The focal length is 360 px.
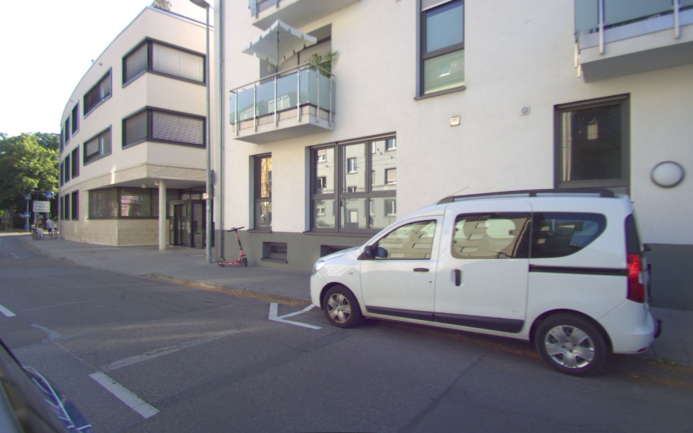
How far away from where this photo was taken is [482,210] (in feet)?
13.6

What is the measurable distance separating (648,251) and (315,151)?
26.7 feet

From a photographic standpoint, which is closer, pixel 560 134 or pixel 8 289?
pixel 560 134

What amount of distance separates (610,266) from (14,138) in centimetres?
7946

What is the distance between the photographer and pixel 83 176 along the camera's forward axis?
23.6 metres

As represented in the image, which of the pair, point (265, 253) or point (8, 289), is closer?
point (8, 289)

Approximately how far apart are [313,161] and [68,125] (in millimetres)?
30222

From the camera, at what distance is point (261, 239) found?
1117cm

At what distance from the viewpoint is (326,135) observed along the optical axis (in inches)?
377

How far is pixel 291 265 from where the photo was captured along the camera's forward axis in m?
9.78

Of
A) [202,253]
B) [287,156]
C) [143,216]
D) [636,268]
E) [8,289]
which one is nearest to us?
[636,268]

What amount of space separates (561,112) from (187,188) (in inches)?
837

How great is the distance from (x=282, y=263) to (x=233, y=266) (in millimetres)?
1347

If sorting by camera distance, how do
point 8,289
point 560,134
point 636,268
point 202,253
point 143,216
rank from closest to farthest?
point 636,268 → point 560,134 → point 8,289 → point 202,253 → point 143,216

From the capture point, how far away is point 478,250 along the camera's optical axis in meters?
4.03

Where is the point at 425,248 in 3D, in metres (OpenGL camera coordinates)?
(1.02, -0.39, -4.36)

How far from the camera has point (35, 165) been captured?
60739mm

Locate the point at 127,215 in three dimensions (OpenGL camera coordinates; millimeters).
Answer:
(-12284, 12, -20762)

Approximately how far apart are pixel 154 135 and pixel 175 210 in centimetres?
508

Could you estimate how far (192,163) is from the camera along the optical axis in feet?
56.7

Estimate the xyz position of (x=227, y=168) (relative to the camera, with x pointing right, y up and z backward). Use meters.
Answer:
(-3.84, 1.55, -12.19)

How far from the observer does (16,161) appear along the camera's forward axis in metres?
58.7

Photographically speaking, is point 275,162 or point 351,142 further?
point 351,142
